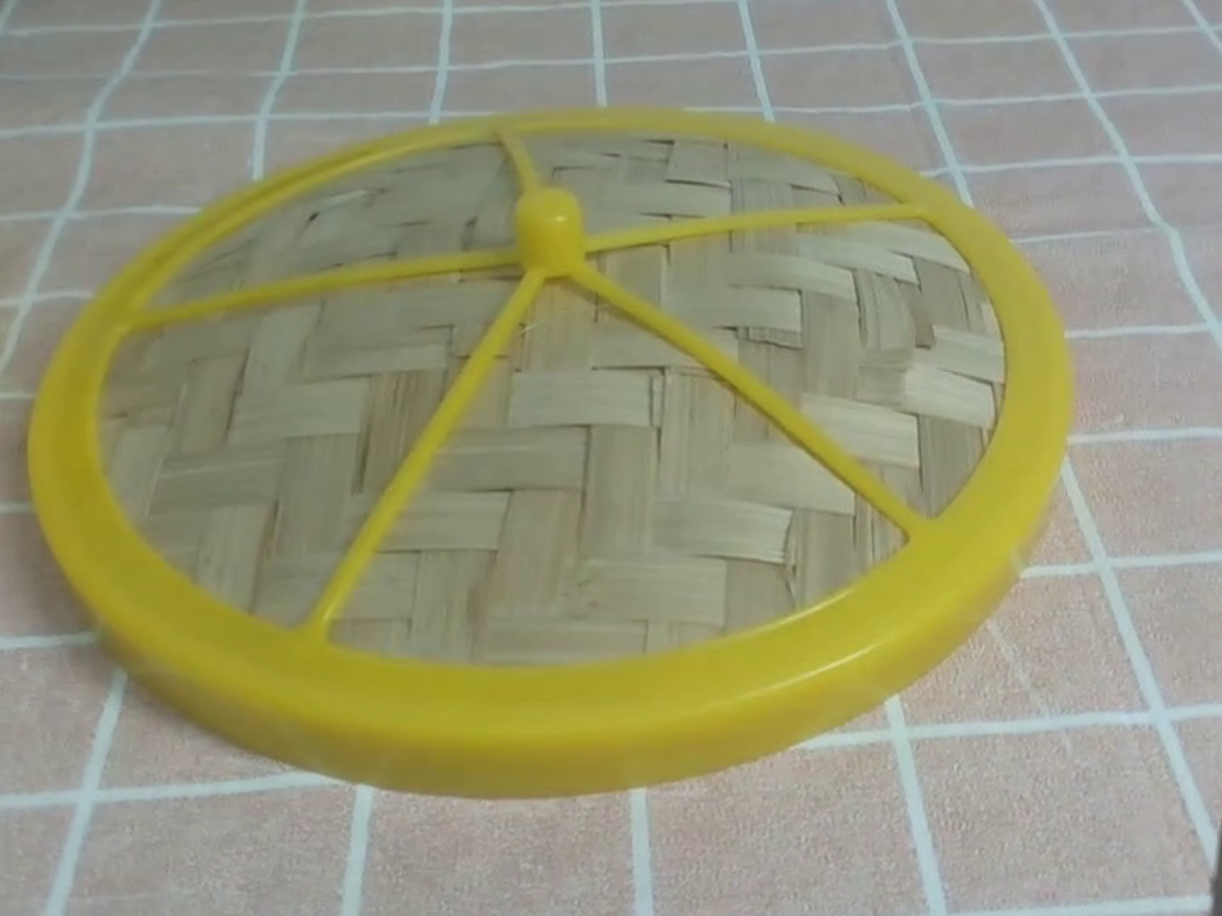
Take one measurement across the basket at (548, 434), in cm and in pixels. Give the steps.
Actual size ≈ 20.9 cm
Opposite edges: (40, 518), (1070, 389)
Size in the image = sqrt((1070 - 40)^2 + (518 - 389)^2) = 1038 px
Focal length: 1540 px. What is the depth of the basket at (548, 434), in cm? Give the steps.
Depth = focal length * actual size / size in the image = 1540 * 20.9 / 1038 = 31.0 cm
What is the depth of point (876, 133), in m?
0.442
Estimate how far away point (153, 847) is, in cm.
26.6
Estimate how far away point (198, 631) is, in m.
0.277
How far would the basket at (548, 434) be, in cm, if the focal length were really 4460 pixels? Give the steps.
Depth = focal length * actual size / size in the image = 4460 * 20.9 / 1038 = 89.8 cm
